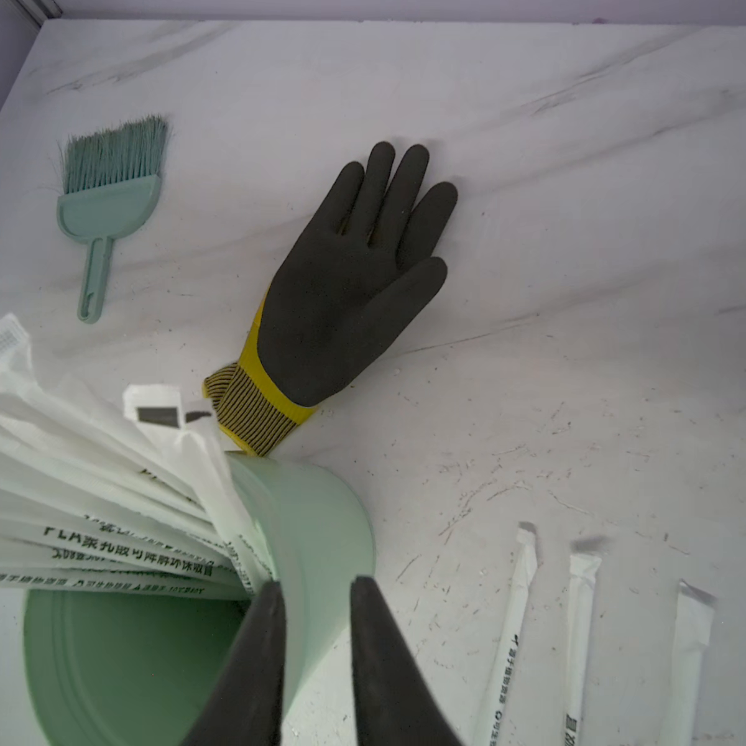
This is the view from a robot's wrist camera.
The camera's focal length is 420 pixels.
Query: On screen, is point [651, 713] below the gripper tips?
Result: Yes.
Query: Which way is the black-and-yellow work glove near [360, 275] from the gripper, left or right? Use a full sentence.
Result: In this image, the black-and-yellow work glove near [360, 275] sits on the gripper's right.
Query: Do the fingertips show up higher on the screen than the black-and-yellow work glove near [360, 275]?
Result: No.
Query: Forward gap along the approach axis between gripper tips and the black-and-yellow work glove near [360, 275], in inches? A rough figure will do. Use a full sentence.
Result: Counting only the direction the gripper points, the black-and-yellow work glove near [360, 275] is ahead of the jaw tips by 9 inches.
